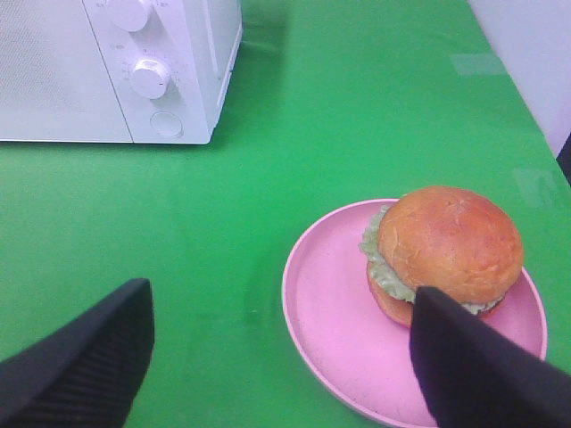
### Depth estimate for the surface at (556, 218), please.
~0.461 m

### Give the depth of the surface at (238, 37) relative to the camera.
~0.697 m

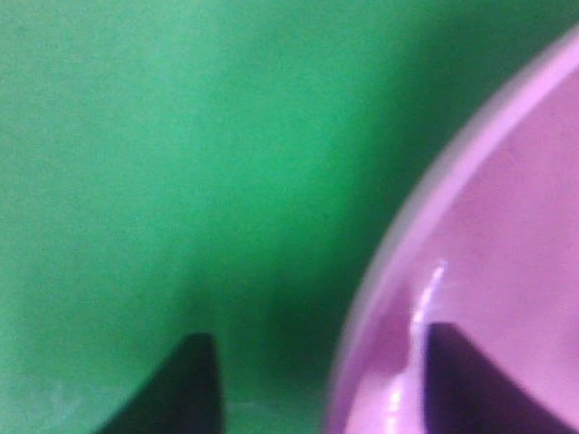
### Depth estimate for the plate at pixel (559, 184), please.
~0.109 m

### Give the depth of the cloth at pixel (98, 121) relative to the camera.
~0.108 m

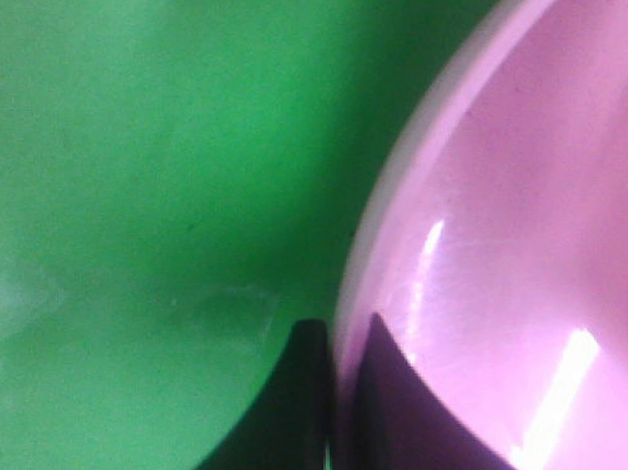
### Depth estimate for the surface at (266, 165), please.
~0.122 m

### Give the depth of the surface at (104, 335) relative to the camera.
~0.129 m

